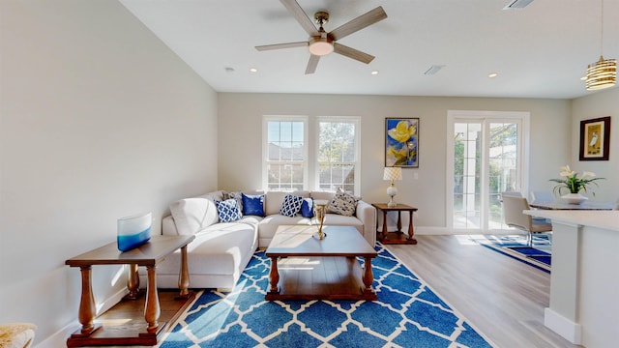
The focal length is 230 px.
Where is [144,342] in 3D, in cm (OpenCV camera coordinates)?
(-117, 120, 164)

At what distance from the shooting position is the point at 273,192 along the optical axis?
4.20 meters

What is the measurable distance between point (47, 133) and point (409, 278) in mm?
3447

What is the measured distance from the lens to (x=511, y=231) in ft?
15.1

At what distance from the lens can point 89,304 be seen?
1649 millimetres

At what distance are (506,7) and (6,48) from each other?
3.60 m

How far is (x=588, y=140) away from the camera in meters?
4.36

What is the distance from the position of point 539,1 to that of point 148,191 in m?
4.11

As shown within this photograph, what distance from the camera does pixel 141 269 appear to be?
92.2 inches

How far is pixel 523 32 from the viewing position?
243 centimetres

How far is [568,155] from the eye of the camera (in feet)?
15.2

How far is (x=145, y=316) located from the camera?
169 cm

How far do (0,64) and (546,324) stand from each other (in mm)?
4098

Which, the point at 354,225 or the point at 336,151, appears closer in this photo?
the point at 354,225

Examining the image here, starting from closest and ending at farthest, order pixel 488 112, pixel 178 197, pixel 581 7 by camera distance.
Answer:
pixel 581 7 → pixel 178 197 → pixel 488 112

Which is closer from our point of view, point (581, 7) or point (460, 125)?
point (581, 7)

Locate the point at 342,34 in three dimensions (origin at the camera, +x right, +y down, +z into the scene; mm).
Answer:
(291, -1219, 2020)

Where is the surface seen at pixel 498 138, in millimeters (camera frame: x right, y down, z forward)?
(3760, -702, 4605)

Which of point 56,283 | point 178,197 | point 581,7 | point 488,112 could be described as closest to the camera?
point 56,283

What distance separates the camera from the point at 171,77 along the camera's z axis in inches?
115

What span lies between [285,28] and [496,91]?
161 inches

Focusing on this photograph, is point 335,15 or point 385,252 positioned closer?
point 335,15

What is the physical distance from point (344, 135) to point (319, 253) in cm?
298
